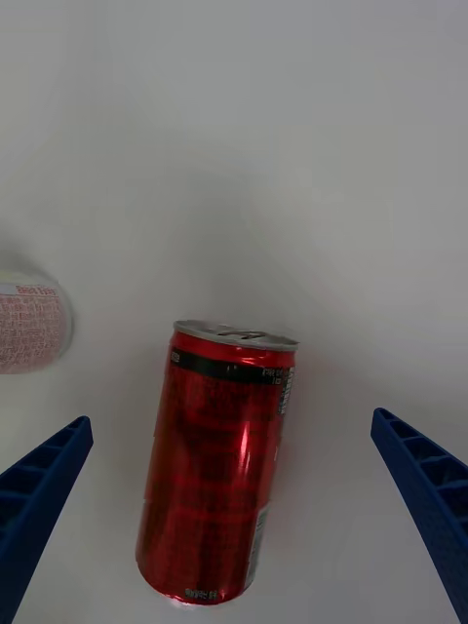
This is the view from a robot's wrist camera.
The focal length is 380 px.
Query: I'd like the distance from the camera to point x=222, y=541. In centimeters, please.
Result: about 14.0 centimeters
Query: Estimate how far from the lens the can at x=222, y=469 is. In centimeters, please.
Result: about 13.8 centimeters
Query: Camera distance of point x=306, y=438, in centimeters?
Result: about 18.2 centimeters
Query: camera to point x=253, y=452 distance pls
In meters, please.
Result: about 0.141 meters
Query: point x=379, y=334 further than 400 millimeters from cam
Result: no
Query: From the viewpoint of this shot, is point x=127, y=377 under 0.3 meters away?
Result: yes
